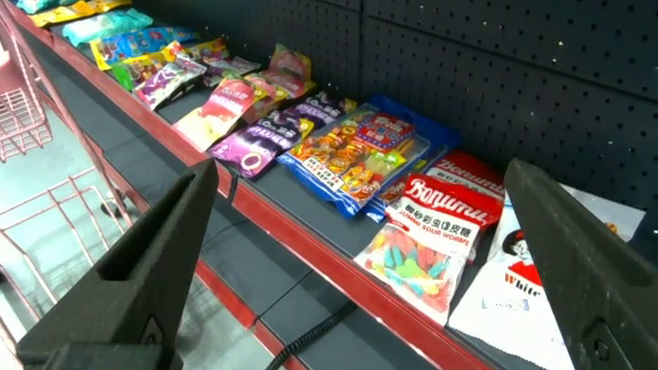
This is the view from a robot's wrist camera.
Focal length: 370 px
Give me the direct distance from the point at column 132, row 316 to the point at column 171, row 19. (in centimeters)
122.4
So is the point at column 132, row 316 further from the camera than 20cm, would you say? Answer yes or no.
No
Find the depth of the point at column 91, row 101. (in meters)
1.489
